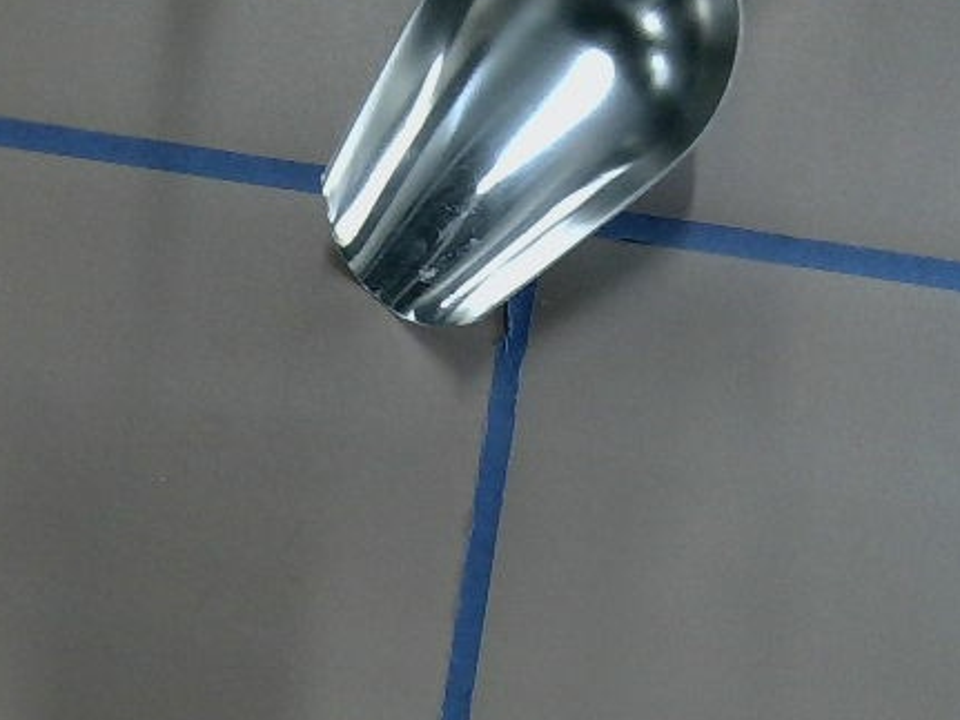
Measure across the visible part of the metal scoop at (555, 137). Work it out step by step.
Real span ≈ 9.2 cm
Edge pixels: (395, 50), (647, 188)
Apparent span = √((647 − 395)² + (188 − 50)²) = 287 px
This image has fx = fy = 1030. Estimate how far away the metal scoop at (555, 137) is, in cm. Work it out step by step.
Distance = focal length × real span ÷ apparent span = 1030 × 9.2 ÷ 287 = 33.0 cm
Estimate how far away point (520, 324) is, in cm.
35.8
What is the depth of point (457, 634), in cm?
36.0
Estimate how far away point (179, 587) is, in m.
0.36
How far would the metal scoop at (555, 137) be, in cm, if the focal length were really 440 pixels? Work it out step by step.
Distance = focal length × real span ÷ apparent span = 440 × 9.2 ÷ 287 = 14.1 cm
